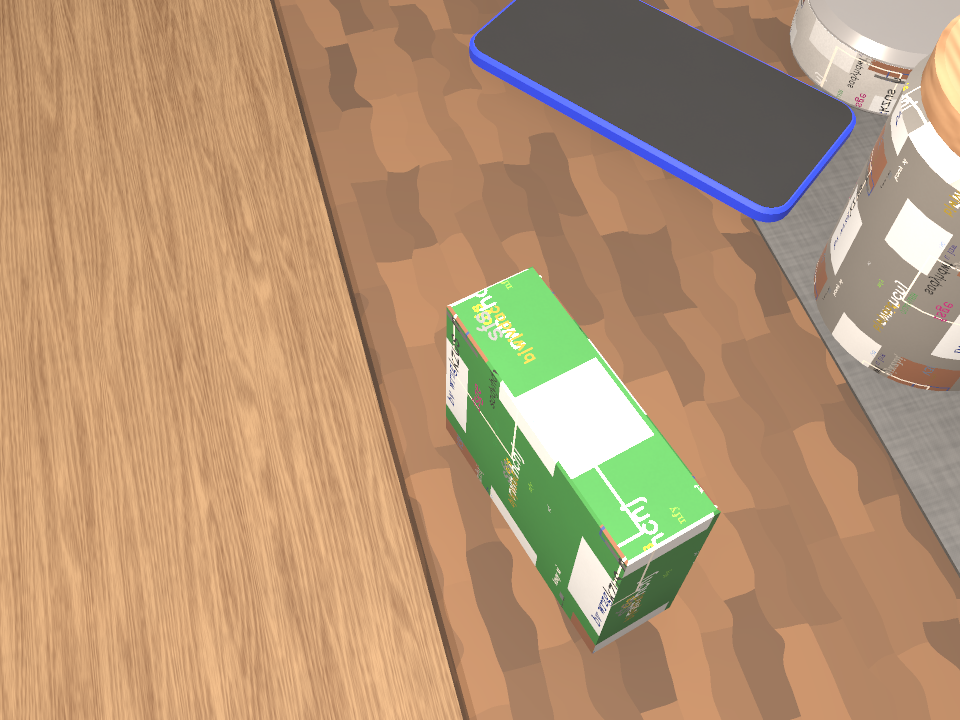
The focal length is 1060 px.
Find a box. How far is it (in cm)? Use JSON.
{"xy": [570, 458], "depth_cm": 28.1}
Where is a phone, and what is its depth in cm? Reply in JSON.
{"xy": [670, 97], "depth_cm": 44.8}
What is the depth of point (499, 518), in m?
0.353
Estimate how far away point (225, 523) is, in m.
1.100
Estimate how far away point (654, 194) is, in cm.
43.2
